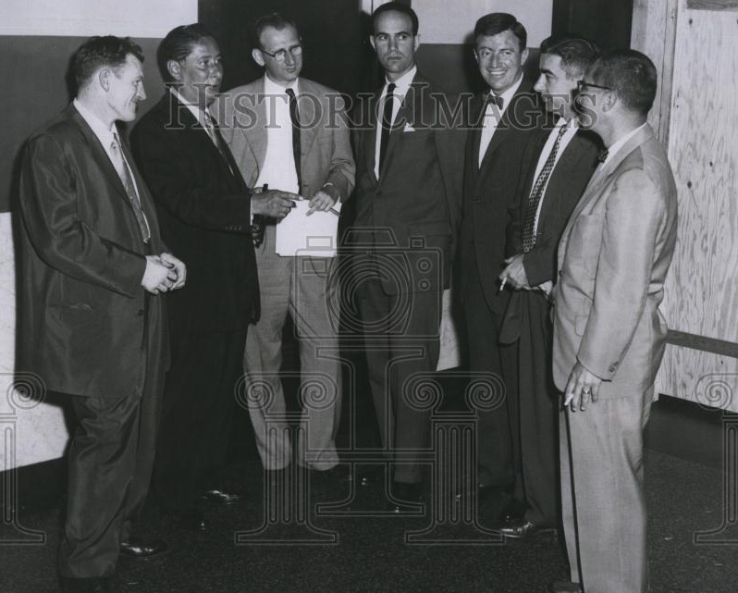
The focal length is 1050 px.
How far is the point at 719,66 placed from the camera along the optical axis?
4.49m

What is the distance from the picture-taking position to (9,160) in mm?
3588

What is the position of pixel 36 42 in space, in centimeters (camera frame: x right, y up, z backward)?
(-114, 87, -361)

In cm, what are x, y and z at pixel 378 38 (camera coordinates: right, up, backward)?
(3, 92, -377)

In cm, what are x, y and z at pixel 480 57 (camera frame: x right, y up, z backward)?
(39, 83, -367)

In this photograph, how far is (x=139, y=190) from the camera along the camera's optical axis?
315 centimetres

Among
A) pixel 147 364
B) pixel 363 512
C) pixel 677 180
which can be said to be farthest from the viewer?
pixel 677 180

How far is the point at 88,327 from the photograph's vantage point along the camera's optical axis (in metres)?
2.94

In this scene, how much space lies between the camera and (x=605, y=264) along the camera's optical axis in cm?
266

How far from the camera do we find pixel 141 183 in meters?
3.17

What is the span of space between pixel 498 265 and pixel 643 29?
1.70 meters

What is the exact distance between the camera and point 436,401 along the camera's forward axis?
3953 millimetres

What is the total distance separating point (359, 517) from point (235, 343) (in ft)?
2.51

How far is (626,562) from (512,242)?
1.17 meters

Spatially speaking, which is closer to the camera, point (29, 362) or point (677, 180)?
point (29, 362)

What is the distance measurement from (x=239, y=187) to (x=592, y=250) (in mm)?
1384

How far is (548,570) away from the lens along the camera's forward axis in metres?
3.34

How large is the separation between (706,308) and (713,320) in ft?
0.21

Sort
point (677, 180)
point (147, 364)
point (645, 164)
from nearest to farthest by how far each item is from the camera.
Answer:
point (645, 164) < point (147, 364) < point (677, 180)

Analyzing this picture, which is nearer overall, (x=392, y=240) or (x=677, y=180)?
(x=392, y=240)

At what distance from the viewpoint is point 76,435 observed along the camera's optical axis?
304cm

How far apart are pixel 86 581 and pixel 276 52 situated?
1.91 metres

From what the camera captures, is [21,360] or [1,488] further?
[1,488]
